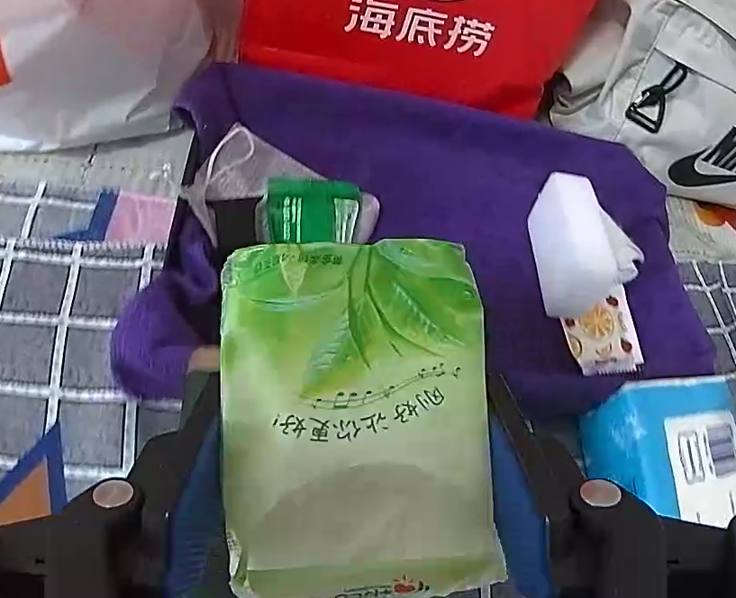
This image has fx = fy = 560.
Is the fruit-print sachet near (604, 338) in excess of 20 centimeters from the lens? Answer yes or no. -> yes
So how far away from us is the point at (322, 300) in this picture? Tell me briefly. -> The depth of the point at (322, 300) is 10.9 centimeters.
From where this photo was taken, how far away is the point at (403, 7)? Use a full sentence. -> The point at (403, 7) lies at roughly 30.9 centimeters from the camera.
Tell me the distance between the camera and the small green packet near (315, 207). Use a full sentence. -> The distance from the camera to the small green packet near (315, 207) comes out to 31.9 centimeters.
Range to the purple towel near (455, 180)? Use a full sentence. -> The camera sees the purple towel near (455, 180) at a depth of 38.0 centimeters.
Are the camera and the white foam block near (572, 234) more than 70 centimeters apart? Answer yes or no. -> no
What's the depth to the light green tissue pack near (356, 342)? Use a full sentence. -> From the viewpoint of this photo, the light green tissue pack near (356, 342) is 10.7 centimeters away.
